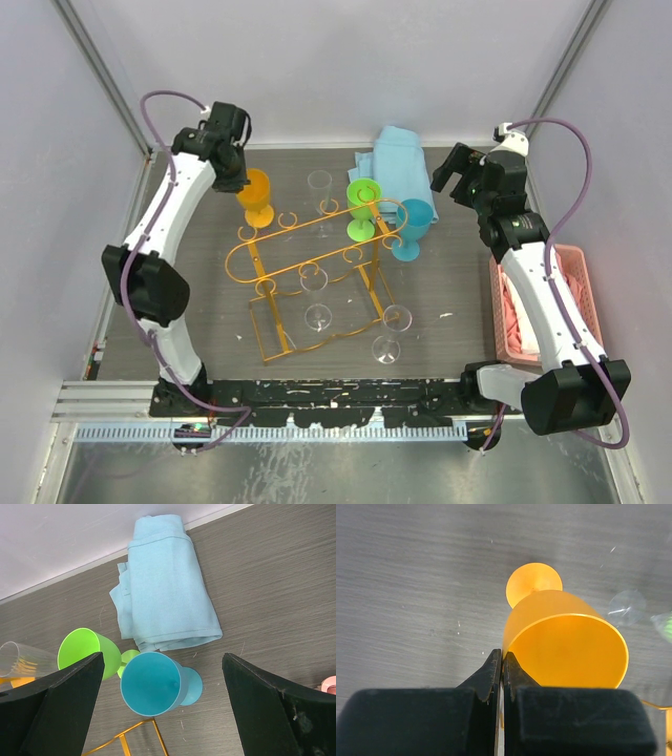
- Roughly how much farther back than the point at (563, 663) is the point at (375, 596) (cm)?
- 18.4 centimeters.
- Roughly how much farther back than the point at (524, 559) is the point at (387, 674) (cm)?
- 7.2 centimeters.
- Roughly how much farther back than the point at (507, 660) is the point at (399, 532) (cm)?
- 20.1 centimeters.
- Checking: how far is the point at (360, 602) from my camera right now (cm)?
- 35.6 centimeters.
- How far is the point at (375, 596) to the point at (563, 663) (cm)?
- 33.8 centimeters.
